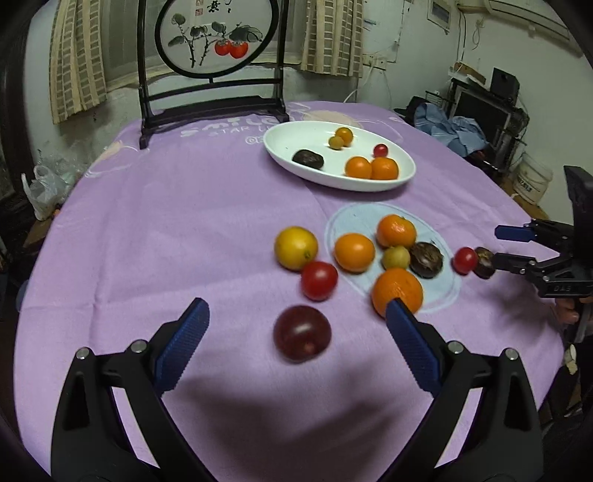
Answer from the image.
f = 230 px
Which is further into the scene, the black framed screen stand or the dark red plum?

the black framed screen stand

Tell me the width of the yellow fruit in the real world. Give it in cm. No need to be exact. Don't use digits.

four centimetres

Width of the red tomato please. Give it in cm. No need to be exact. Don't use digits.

three centimetres

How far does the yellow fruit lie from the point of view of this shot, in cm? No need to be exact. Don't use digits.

eighteen centimetres

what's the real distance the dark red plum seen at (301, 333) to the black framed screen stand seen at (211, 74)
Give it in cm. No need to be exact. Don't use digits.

fifty-five centimetres

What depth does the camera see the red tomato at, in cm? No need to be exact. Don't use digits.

seventeen centimetres

